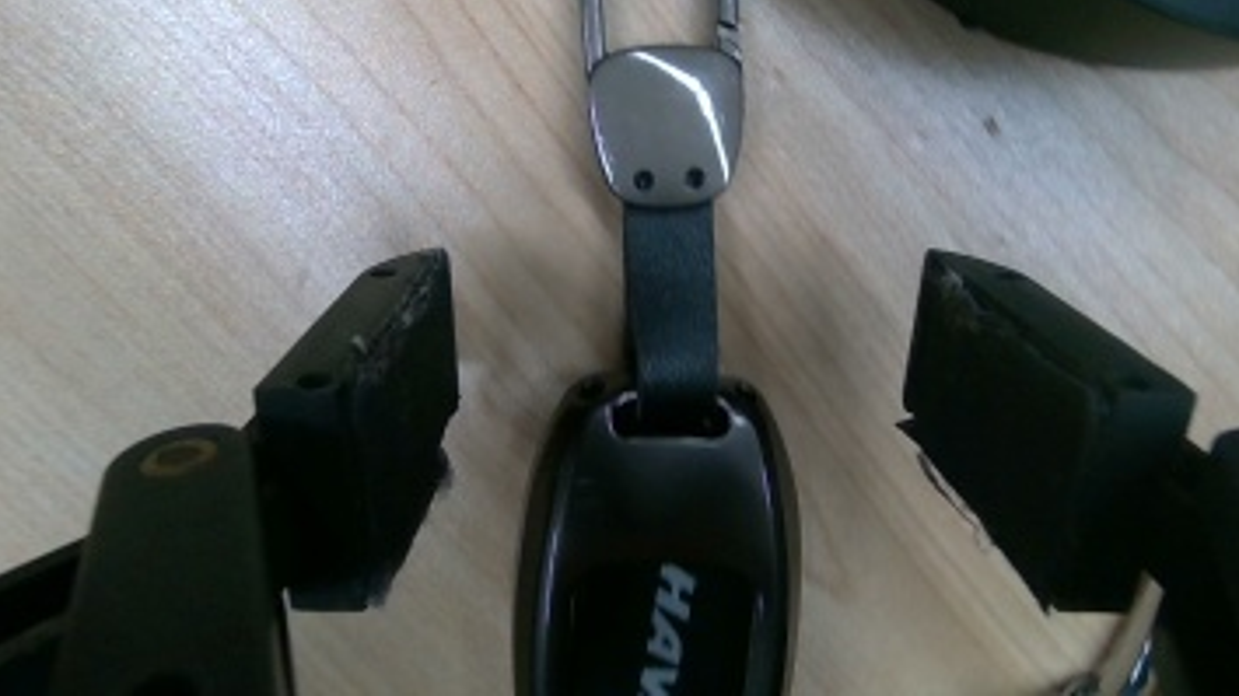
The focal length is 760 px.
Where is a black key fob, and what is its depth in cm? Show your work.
Position in the image: (656, 599)
Edges: (526, 536), (796, 536)
Size in the image = 796 − 526 = 270 px
True size ≈ 3.2 cm
Distance from the camera = focal length × true size ÷ size in the image = 760 × 3.2 ÷ 270 = 9.0 cm
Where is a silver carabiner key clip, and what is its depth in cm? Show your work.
Position in the image: (663, 89)
Edges: (586, 41), (736, 41)
Size in the image = 736 − 586 = 150 px
True size ≈ 2.1 cm
Distance from the camera = focal length × true size ÷ size in the image = 760 × 2.1 ÷ 150 = 10.6 cm
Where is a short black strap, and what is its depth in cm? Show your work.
Position in the image: (666, 232)
Edges: (667, 213), (676, 429)
Size in the image = √((676 − 667)² + (429 − 213)²) = 216 px
True size ≈ 2.6 cm
Distance from the camera = focal length × true size ÷ size in the image = 760 × 2.6 ÷ 216 = 9.1 cm
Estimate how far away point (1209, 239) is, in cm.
11.5
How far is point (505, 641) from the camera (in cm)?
12.4
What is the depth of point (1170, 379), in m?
0.063
